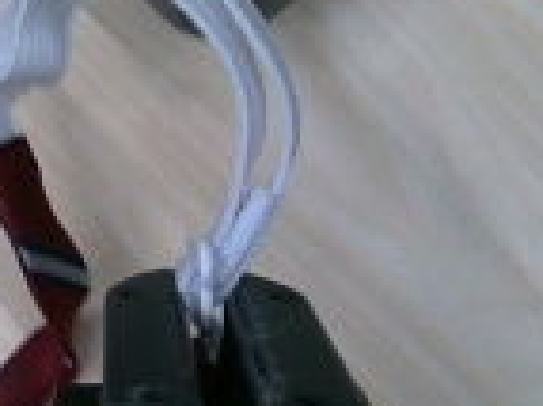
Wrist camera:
Is the camera more than 5 in away from the spot at <28, 335>? Format: JSON
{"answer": true}
Work out how far the spot at <244, 381> is from the camera's viewpoint. Use inches. Format: JSON
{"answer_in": 3.3}
Depth estimate for the spot at <89, 297>, please. Use inches. Format: JSON
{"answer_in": 7.5}
The spot at <89, 297> to the spot at <5, 339>, how far? Use inches. Format: JSON
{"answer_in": 0.9}
Give me the direct distance from the spot at <28, 335> to the spot at <172, 248>. Use inches. Format: JSON
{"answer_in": 1.6}
Camera-to-spot at <165, 237> range? Use inches. Format: JSON
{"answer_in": 7.7}
